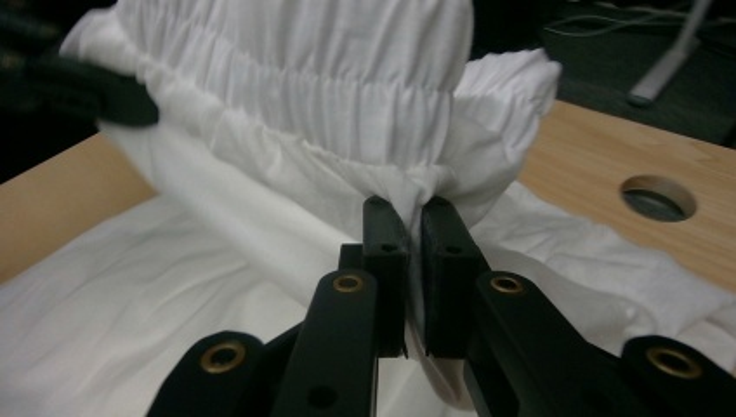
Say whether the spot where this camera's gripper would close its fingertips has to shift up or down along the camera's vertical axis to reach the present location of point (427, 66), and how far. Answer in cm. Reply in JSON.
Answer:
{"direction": "up", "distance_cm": 4.1}

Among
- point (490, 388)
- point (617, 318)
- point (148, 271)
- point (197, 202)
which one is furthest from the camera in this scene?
point (148, 271)

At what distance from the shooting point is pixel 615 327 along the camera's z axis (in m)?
0.212

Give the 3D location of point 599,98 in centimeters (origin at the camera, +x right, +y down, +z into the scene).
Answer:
(84.4, -39.9, 136.2)

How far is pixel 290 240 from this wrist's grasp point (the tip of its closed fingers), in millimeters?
36

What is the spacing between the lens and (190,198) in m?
0.156

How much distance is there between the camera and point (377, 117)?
98 mm

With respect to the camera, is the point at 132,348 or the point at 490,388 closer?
the point at 490,388

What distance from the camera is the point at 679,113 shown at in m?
1.242

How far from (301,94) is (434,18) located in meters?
0.041

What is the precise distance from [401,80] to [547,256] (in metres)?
0.207

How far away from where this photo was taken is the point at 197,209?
0.506ft

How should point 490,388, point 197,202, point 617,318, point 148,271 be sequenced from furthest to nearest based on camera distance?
point 148,271 → point 617,318 → point 197,202 → point 490,388

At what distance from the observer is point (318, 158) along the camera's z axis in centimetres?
11.3

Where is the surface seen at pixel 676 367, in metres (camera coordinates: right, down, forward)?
(0.045, 0.023, 0.055)

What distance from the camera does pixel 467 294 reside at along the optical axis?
77mm

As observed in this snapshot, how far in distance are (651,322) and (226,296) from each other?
10.97 inches

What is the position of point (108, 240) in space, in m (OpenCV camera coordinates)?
(-0.239, 0.030, 0.345)

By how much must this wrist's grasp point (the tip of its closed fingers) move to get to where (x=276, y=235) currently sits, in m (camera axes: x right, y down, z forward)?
(-0.039, 0.003, 0.015)

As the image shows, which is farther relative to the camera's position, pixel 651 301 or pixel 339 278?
pixel 651 301

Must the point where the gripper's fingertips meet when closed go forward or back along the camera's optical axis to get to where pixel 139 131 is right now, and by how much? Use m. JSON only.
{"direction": "forward", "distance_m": 0.053}

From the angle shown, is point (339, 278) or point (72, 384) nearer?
point (339, 278)

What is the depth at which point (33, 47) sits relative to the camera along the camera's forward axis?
0.545 ft

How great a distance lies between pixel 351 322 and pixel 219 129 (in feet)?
0.321

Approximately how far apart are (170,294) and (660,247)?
360 millimetres

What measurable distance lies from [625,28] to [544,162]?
181.4 centimetres

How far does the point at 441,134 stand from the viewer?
9.8 cm
